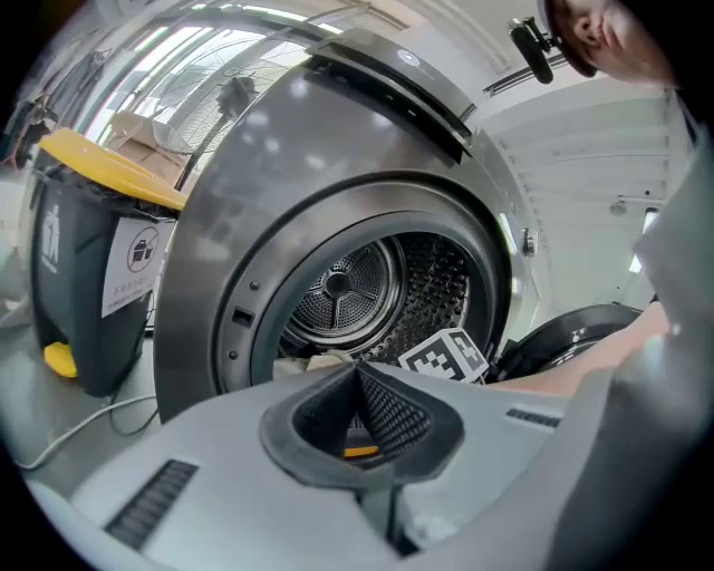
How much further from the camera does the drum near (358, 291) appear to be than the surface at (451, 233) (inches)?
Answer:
about 19.4 inches
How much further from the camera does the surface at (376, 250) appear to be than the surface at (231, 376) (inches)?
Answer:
about 20.8 inches
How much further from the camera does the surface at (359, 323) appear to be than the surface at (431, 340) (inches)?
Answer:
about 20.3 inches
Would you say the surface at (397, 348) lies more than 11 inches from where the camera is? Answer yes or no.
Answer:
yes
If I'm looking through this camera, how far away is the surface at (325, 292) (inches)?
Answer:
about 24.9 inches
